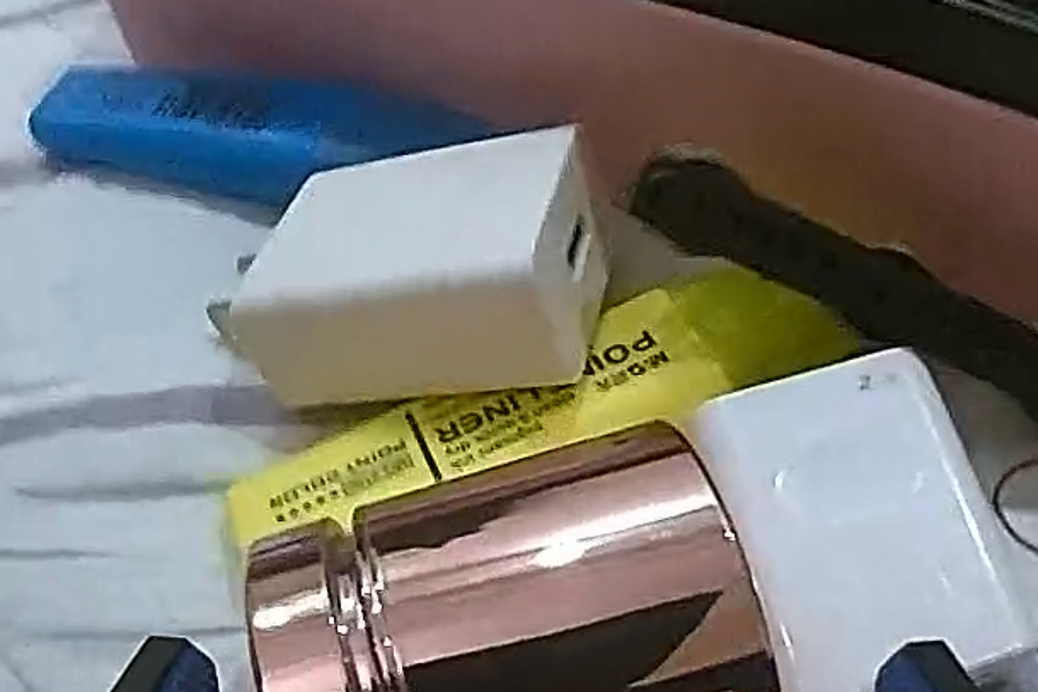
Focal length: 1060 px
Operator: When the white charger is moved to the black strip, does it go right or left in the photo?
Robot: right
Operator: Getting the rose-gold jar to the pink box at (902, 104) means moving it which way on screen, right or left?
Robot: right
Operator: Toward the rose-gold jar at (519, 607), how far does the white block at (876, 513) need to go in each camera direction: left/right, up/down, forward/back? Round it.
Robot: left by 4 cm, down by 1 cm and back by 2 cm
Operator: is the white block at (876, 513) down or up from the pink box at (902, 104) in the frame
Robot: down
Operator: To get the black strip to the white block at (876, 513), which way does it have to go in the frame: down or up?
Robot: down
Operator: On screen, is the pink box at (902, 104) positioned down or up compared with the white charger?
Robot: up
